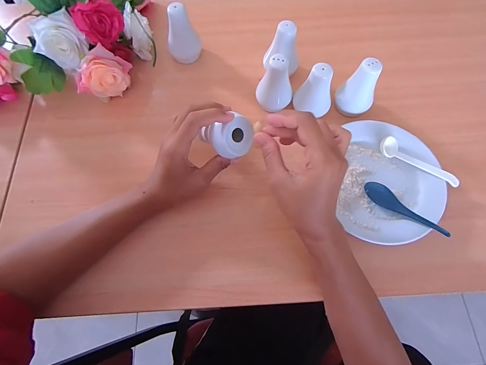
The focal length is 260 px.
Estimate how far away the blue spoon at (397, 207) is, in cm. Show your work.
Edges: (370, 181), (446, 237)
True size across the line of sight ≈ 11.4 cm
Apparent size = √((446 − 370)² + (237 − 181)²) = 94 px
Distance = focal length × true size ÷ apparent size = 260 × 11.4 ÷ 94 = 31.5 cm
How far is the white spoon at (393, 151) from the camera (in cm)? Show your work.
Edges: (382, 140), (456, 187)
True size across the line of sight ≈ 11.3 cm
Apparent size = √((456 − 382)² + (187 − 140)²) = 88 px
Distance = focal length × true size ÷ apparent size = 260 × 11.3 ÷ 88 = 33.4 cm
